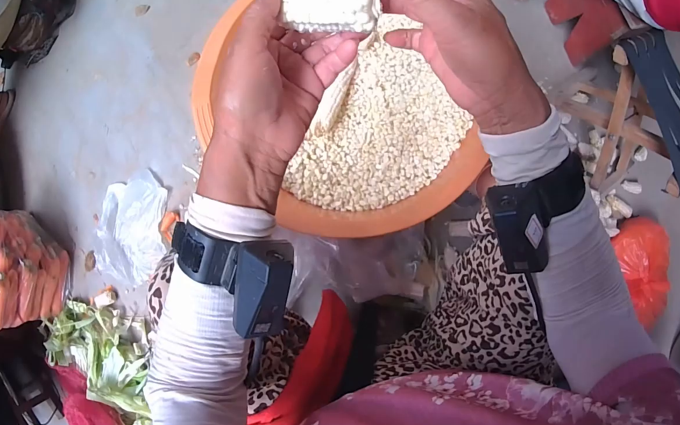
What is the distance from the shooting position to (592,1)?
0.517 m

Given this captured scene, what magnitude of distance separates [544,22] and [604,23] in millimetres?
213

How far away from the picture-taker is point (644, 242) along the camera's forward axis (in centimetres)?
61.7

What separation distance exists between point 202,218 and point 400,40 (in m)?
0.198

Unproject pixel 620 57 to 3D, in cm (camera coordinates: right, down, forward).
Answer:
(43.9, -22.7, 38.7)

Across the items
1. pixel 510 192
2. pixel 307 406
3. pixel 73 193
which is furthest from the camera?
pixel 73 193

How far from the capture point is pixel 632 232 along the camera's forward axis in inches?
25.77

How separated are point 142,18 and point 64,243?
24.87 inches

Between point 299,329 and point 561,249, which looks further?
point 299,329

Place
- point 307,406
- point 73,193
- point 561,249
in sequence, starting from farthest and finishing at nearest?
point 73,193, point 307,406, point 561,249

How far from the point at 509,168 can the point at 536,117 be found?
44 millimetres

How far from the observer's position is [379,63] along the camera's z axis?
2.016ft

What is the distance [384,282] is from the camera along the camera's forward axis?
628mm

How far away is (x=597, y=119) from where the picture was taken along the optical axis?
0.574m

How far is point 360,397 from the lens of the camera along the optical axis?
1.051ft

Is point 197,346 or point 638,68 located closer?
point 197,346

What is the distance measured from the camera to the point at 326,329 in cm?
45.1

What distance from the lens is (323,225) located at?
58.2cm

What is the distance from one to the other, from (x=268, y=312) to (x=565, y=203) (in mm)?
216

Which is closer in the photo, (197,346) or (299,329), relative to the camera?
(197,346)

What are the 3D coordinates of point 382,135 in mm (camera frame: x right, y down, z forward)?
(78, -140, 638)

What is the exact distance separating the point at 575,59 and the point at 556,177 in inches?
28.32

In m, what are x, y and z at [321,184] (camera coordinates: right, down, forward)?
(-0.031, -0.047, 0.611)
